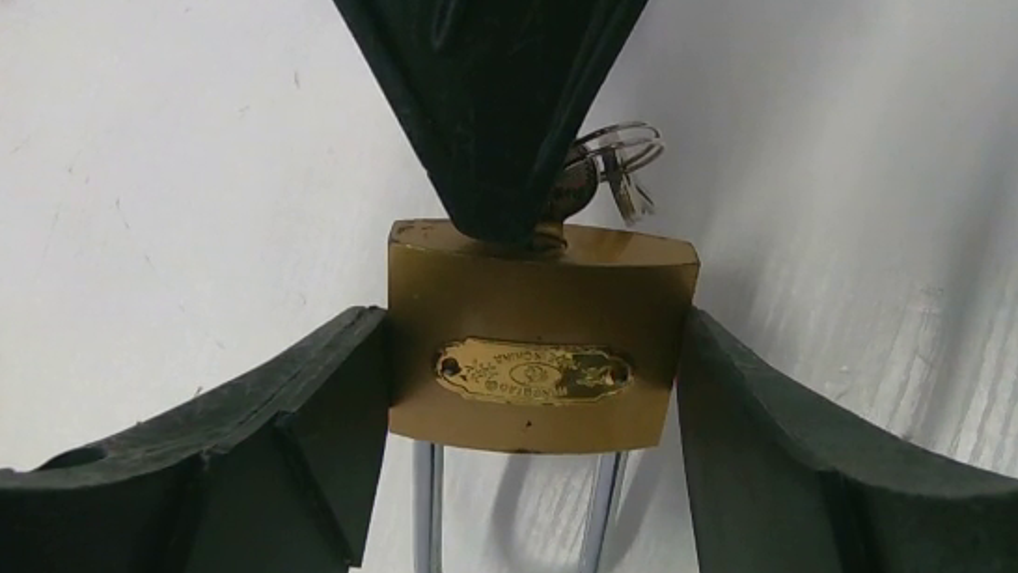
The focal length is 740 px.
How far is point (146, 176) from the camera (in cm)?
25.4
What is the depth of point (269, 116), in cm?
24.1
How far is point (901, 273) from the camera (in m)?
0.185
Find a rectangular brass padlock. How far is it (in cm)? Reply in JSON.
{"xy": [530, 351], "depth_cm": 13.3}
